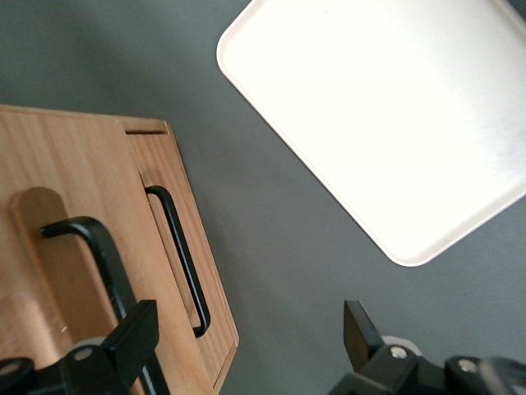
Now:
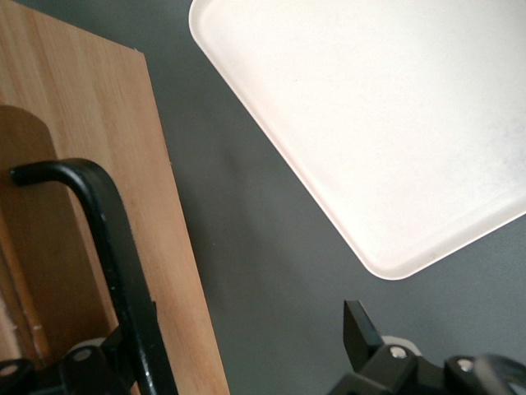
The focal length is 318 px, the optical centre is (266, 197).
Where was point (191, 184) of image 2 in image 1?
[224, 198]
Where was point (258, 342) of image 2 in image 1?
[294, 338]
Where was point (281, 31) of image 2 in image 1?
[299, 59]
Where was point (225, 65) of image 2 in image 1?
[251, 91]
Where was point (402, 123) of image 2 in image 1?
[409, 129]
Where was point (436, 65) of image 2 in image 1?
[433, 79]
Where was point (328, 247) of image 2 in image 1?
[353, 242]
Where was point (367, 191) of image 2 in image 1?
[384, 190]
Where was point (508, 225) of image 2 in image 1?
[507, 208]
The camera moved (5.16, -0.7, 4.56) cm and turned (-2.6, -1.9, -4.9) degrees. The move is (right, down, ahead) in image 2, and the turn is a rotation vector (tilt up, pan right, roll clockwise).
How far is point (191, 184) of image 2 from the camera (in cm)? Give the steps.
Match in image 1: (224, 198)
Lens distortion: small
Without the rotation = (224, 198) rotated by (2.6, 1.9, 4.9) degrees = (235, 180)
Disparity in x = 235 - 191 = 44 px
Pixels from centre = 235 - 266 = -31 px
Depth = (focal length * move right - pixels from centre * move ahead) / disparity = (318 * 5.16 - (-31) * 4.56) / 44 = (1640.88 - (-141.36)) / 44 = 1782.24 / 44 = 40.5 cm
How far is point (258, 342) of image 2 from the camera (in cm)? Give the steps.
Match in image 1: (294, 338)
Lens distortion: small
Without the rotation = (294, 338) rotated by (2.6, 1.9, 4.9) degrees = (293, 324)
Disparity in x = 293 - 258 = 35 px
Pixels from centre = 293 - 266 = 27 px
Depth = (focal length * move right - pixels from centre * move ahead) / disparity = (318 * 5.16 - 27 * 4.56) / 35 = (1640.88 - 123.12) / 35 = 1517.76 / 35 = 43.4 cm
